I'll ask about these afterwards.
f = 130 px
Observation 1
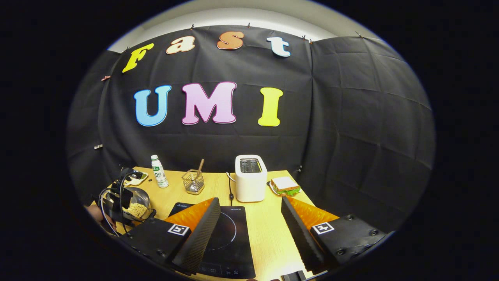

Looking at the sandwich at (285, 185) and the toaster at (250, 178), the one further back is the sandwich.
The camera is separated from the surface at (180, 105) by 28.8 inches.
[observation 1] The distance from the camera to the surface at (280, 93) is 33.4 inches.
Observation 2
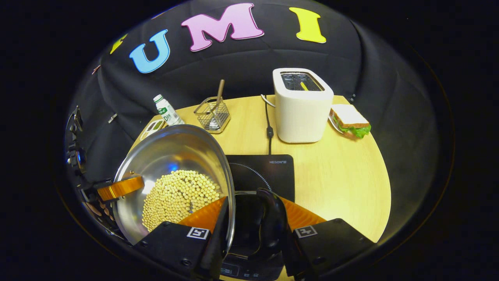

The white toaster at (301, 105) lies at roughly 8.7 inches from the camera.
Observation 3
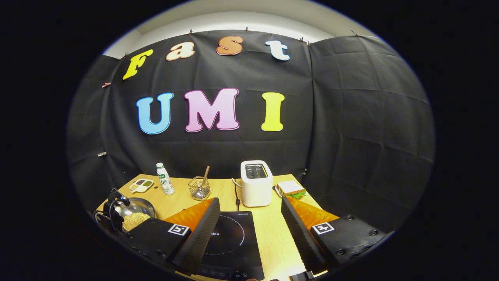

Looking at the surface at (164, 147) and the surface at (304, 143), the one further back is the surface at (304, 143).
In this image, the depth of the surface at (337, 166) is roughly 29.3 inches.
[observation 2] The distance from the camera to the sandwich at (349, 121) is 10.5 inches.
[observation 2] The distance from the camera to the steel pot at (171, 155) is 8.3 inches.
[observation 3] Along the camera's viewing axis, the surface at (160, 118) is 28.5 inches out.
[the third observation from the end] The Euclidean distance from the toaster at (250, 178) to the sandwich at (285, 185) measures 7.9 inches.
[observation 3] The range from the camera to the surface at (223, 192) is 23.5 inches.
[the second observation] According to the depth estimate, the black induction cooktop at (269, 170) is 9.4 inches from the camera.
